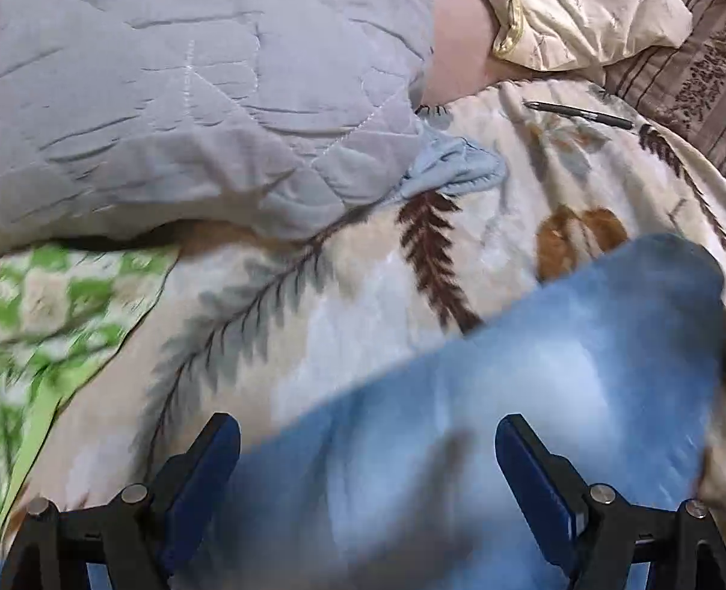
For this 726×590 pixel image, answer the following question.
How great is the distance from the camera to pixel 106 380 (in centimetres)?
20.6

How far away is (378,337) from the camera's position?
0.689ft

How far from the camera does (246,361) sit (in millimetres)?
206

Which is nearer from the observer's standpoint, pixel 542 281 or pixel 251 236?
pixel 542 281

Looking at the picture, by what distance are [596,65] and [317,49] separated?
0.467 metres

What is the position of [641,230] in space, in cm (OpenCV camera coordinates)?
(22.9, -5.8, 23.9)

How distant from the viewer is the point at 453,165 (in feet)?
0.946

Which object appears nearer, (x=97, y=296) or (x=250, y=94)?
(x=250, y=94)

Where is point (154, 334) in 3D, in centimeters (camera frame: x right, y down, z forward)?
(-14.3, 2.5, 22.5)

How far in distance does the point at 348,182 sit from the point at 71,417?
25.2cm

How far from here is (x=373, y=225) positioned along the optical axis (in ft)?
0.824

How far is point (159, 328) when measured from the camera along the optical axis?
0.745ft

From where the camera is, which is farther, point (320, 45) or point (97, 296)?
point (97, 296)

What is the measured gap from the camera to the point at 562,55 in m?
0.380

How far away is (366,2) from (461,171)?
0.156 metres

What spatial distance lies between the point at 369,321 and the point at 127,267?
7.05 inches

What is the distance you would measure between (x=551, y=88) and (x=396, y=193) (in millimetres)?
337

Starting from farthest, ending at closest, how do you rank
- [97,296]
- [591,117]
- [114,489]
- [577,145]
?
[591,117], [577,145], [97,296], [114,489]

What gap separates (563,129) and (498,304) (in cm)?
26.4

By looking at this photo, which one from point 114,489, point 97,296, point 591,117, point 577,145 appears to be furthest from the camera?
point 591,117

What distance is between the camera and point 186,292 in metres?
0.242

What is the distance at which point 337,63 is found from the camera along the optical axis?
0.195 metres

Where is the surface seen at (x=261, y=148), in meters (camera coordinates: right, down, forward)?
(-0.057, -0.084, 0.194)
